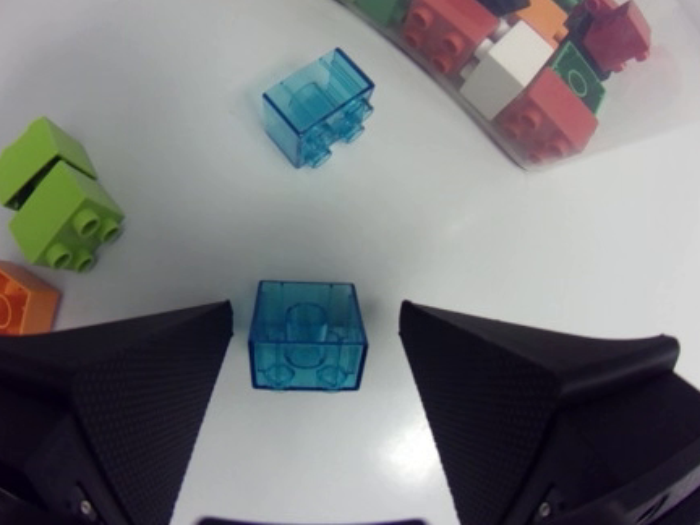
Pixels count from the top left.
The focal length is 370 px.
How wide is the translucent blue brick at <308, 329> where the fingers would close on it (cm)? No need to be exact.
3 cm
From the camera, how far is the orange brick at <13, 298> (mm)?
100 mm
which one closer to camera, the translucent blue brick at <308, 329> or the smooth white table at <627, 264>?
the translucent blue brick
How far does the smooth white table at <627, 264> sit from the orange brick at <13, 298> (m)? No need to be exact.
0.28 m
